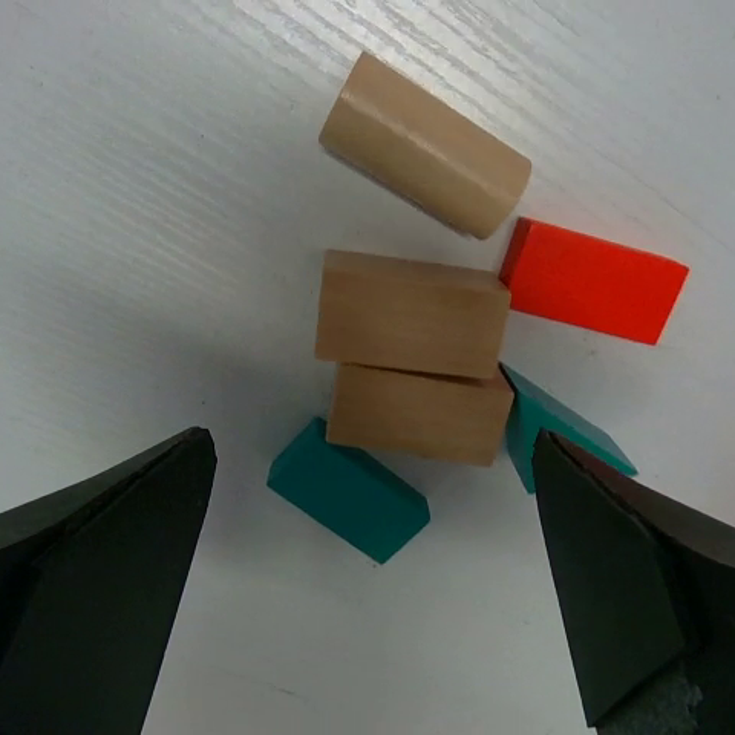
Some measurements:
If a pan meant to centre the red block at (593, 280) went the wrong way, which edge of the view would the red block at (593, 280) drift toward, left or right?
A. right B. left
A. right

If the picture were rotated 270 degrees clockwise, would the red block at (593, 280) appear below or above the wood block tower?
A. below B. above
B. above

If the robot collected items in top-down order as shown in the photo, which of the tan cylinder at (423, 146) or the wood block tower would be collected earlier?
A. the wood block tower B. the tan cylinder
B. the tan cylinder

